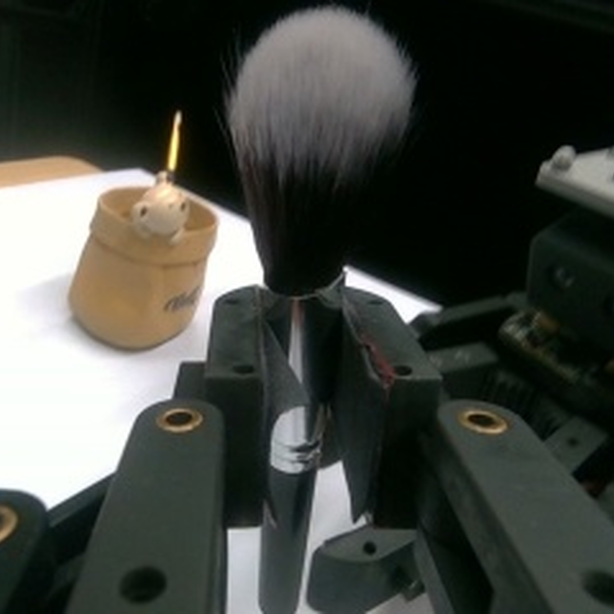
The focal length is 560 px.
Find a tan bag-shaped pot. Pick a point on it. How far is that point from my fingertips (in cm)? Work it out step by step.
Where the fingertips would meet: at (291, 344), depth: about 11.4 cm
Tan bag-shaped pot: at (139, 277), depth: about 31.1 cm
Forward = object depth - fingertip depth = 31.1 - 11.4 = 19.7 cm
Right of the fingertips: about -6.8 cm
Down from the fingertips: about -2.4 cm
Distance = sqrt(forward^2 + right^2 + down^2) = sqrt(19.7^2 + (-6.8)^2 + (-2.4)^2) = 21.0 cm
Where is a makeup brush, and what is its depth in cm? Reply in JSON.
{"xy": [321, 95], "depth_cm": 7.6}
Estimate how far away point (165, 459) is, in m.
0.063
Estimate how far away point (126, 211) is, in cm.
35.2
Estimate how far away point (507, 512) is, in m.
0.056
